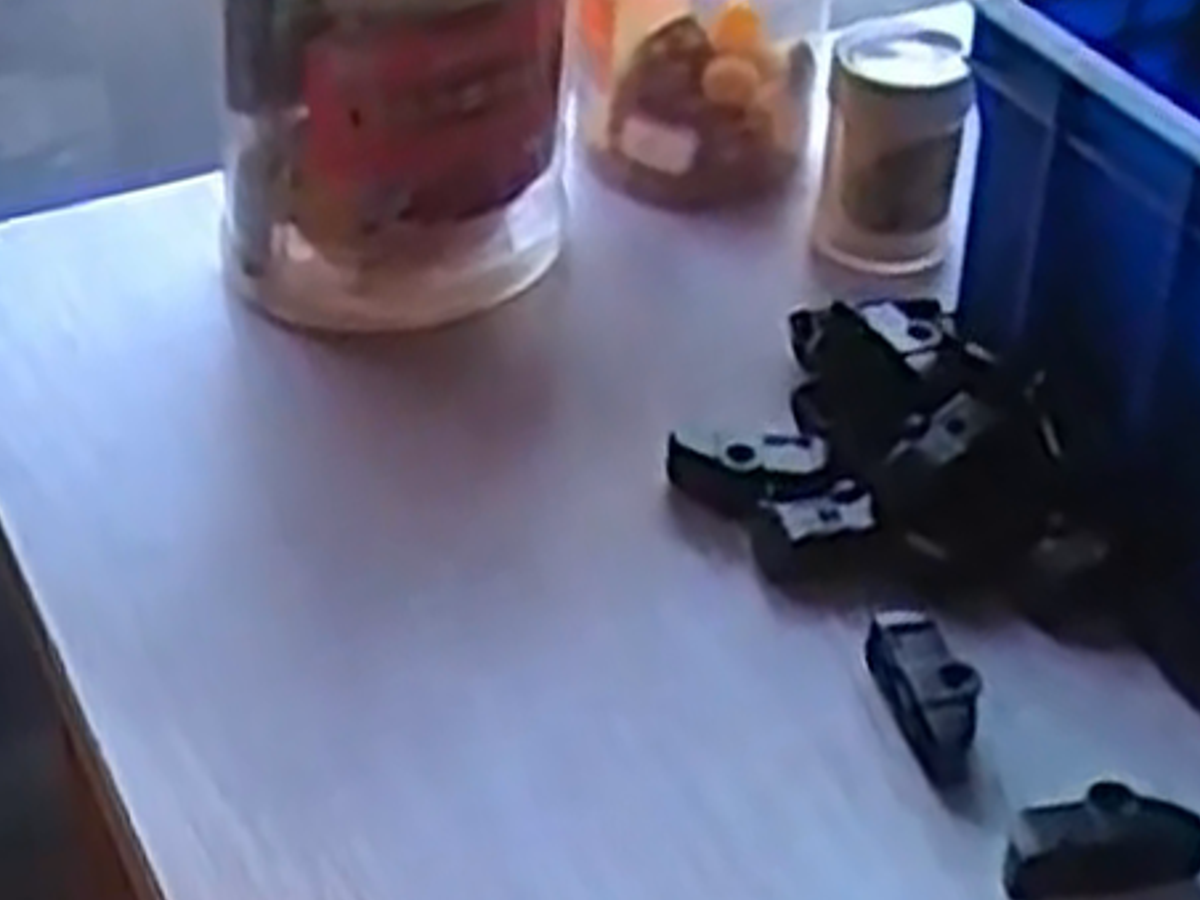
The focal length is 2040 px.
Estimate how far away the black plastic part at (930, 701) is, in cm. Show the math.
Edge pixels: (878, 613), (965, 781)
True span ≈ 4.7 cm
Apparent span = √((965 − 878)² + (781 − 613)²) = 189 px
Distance from the camera = focal length × true span ÷ apparent span = 2040 × 4.7 ÷ 189 = 50.7 cm
